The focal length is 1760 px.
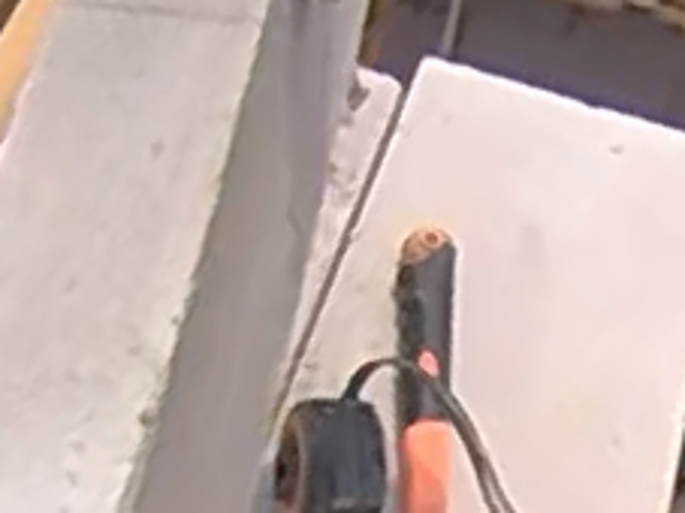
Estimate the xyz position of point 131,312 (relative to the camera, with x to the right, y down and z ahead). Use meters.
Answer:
(-0.061, 0.016, 0.504)

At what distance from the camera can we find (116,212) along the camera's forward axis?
20.91 inches

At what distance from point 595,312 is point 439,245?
0.094 meters

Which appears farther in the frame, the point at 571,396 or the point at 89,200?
the point at 571,396

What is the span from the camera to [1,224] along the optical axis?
1.735 ft

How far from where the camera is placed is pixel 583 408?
936 millimetres

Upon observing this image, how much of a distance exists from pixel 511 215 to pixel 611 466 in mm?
183

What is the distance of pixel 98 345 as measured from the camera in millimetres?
499

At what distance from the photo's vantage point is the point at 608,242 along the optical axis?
1028 mm

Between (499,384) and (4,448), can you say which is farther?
(499,384)

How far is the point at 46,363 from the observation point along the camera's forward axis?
498 millimetres

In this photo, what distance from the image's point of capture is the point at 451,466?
34.15 inches

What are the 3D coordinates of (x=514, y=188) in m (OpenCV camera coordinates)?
(0.099, -0.040, 1.046)

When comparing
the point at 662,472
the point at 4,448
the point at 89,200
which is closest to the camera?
the point at 4,448

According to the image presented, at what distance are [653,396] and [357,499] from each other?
22.1 cm

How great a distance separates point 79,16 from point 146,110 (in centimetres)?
5.1

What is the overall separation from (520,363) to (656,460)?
0.086 meters

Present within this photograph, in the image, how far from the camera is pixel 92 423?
48.7cm

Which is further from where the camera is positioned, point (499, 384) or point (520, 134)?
point (520, 134)

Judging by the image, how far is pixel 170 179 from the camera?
539mm

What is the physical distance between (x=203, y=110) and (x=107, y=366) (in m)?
0.100

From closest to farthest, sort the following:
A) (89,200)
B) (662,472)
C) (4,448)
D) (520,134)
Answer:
(4,448) < (89,200) < (662,472) < (520,134)

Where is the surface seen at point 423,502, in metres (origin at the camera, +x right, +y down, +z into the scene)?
(0.038, 0.117, 0.850)
